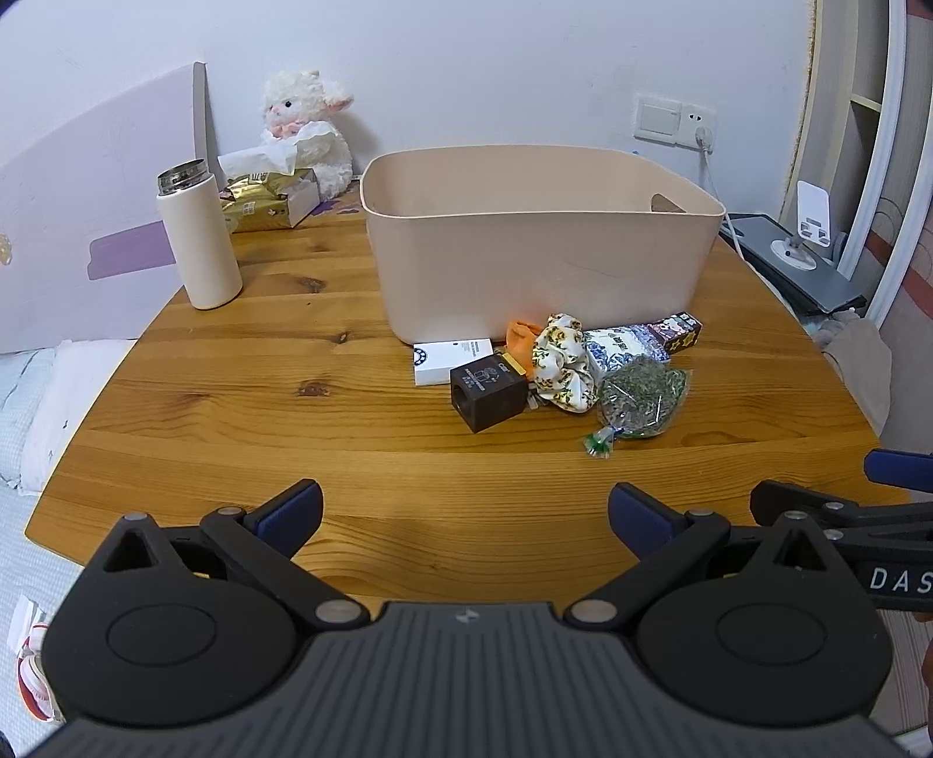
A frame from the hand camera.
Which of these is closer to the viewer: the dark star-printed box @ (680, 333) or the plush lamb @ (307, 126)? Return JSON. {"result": "dark star-printed box"}
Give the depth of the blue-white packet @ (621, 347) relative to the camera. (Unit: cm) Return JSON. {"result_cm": 30.7}
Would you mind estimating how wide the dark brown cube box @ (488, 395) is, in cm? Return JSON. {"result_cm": 5.2}
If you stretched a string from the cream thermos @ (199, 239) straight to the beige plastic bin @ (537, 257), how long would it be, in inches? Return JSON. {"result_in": 12.5}
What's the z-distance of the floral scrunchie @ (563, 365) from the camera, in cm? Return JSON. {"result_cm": 26.9}
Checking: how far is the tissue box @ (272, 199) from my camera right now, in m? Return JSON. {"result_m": 0.518}
